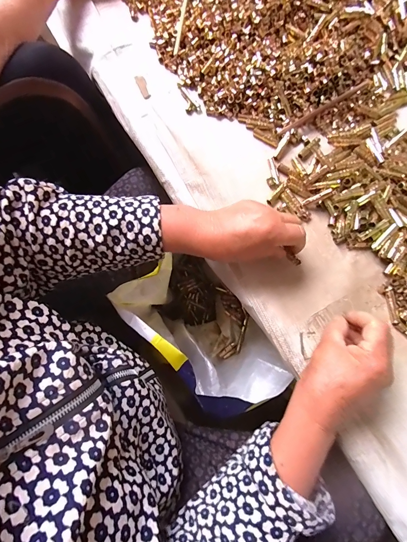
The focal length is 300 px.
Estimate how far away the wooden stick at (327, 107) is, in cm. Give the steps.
Endpoints: (276, 135), (370, 81)
Real size ≈ 15.4 cm
Apparent size = √((370 − 276)² + (135 − 81)²) = 108 px
Distance from the camera = focal length × real size ÷ apparent size = 300 × 15.4 ÷ 108 = 42.8 cm
